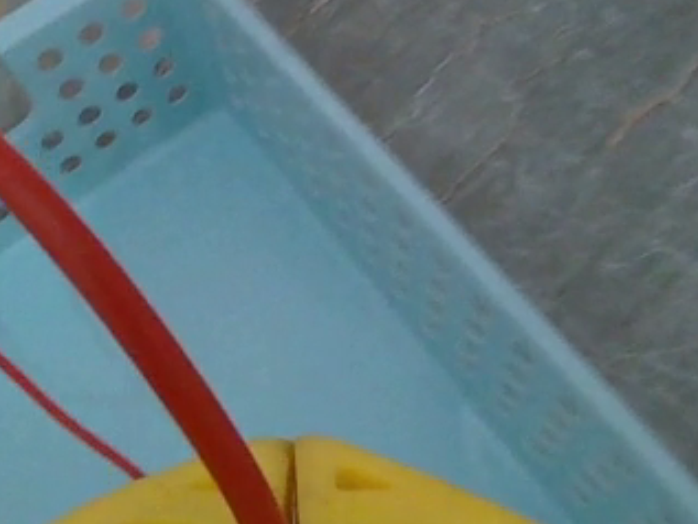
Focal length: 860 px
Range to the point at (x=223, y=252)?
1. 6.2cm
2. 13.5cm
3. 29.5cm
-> 3
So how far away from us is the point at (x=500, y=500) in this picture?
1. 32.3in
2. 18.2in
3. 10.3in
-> 3
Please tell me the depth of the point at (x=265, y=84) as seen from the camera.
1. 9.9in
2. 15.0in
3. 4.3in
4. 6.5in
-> 1
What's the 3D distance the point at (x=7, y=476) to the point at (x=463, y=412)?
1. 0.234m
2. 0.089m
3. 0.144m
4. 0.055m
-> 3
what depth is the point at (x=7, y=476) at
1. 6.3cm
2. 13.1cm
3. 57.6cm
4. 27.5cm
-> 4
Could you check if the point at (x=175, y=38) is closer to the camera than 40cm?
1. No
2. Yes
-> 2
